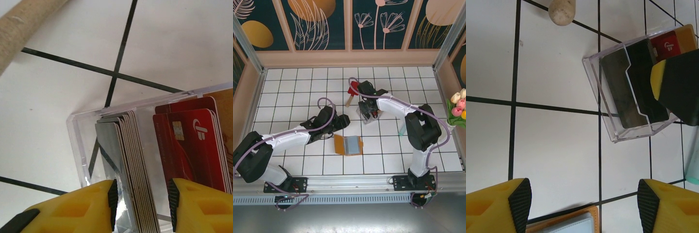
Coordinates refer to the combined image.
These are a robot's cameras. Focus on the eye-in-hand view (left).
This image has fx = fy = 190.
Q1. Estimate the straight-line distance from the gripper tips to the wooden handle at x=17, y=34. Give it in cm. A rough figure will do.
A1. Close to 11 cm.

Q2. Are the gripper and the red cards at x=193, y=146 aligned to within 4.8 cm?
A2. Yes.

